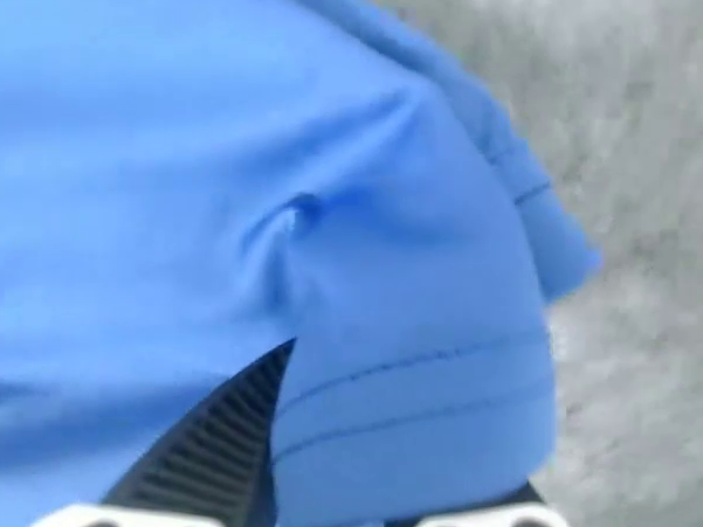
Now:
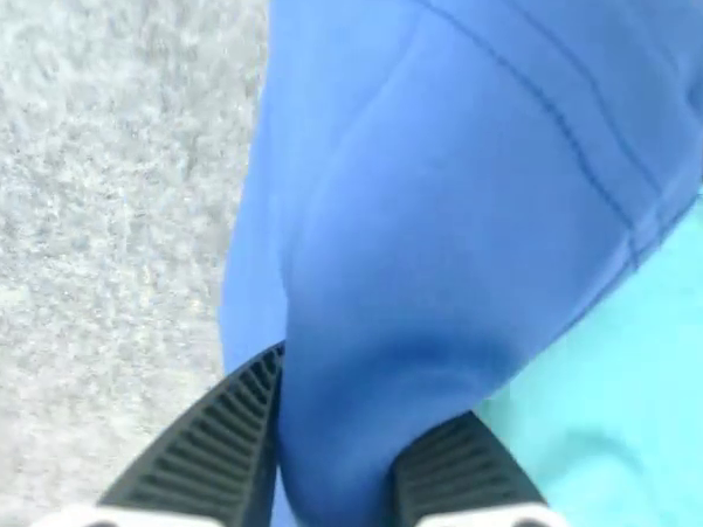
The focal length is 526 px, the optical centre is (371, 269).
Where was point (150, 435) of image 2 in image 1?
hidden
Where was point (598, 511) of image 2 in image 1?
out of view
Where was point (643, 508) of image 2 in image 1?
out of view
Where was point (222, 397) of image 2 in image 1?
on the gripper
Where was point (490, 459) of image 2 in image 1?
on the gripper
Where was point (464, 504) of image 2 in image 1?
on the gripper
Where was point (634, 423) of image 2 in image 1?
out of view
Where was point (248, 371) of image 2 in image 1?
on the gripper
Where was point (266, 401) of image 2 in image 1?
on the gripper
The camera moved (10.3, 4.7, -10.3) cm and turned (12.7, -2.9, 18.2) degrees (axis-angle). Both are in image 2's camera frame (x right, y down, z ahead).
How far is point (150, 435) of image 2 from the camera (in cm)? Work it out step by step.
In image 1: hidden, so can't triangulate
Depth ≈ 25.5 cm
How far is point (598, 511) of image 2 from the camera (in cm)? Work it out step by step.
In image 1: out of view, so can't triangulate
Depth ≈ 23.4 cm
